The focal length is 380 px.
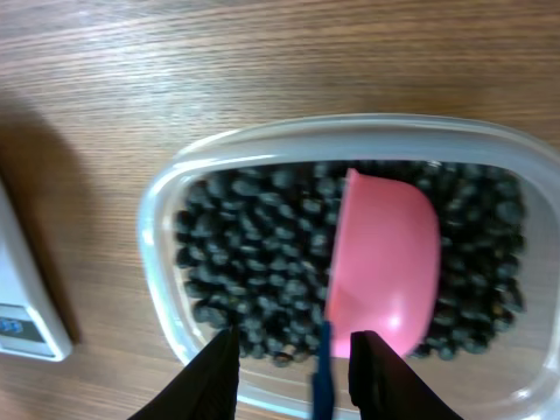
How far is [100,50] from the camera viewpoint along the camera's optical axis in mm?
215

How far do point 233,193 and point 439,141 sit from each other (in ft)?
0.265

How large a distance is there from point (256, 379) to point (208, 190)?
0.289 feet

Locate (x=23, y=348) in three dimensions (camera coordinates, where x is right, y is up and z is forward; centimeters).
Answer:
(-21.6, -11.7, 32.8)

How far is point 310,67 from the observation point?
179mm

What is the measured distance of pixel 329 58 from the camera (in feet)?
0.572

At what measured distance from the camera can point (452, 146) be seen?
102 mm

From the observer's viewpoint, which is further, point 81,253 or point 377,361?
point 81,253

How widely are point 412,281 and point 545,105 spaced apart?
0.316ft

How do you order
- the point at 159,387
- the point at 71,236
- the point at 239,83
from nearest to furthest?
1. the point at 239,83
2. the point at 71,236
3. the point at 159,387

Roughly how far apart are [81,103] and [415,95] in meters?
0.194

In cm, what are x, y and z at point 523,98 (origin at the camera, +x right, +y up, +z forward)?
(10.2, 4.7, 15.2)

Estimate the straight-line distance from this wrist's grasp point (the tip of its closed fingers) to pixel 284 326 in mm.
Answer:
74

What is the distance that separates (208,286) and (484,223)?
4.64 inches

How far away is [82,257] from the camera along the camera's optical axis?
0.286 m

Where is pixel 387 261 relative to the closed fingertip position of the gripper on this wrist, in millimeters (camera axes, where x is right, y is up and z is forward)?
(32, 17, 33)

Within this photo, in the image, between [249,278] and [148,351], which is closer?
[249,278]

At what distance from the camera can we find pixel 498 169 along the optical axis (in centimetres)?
13.4

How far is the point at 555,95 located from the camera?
5.82 inches

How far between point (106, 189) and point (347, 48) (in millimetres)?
176

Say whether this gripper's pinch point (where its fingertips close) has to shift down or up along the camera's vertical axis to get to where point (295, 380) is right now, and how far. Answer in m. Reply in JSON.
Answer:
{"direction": "down", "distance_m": 0.042}

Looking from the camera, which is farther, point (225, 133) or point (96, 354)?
point (96, 354)

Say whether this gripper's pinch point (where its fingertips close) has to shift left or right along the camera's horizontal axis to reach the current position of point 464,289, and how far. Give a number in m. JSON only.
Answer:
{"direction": "right", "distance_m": 0.072}

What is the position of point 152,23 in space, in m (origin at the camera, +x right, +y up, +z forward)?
(-0.066, 0.097, 0.199)

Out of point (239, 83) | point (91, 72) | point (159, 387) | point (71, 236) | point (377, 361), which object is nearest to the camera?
point (377, 361)

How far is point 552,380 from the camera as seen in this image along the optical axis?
119mm

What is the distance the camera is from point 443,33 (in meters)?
0.154
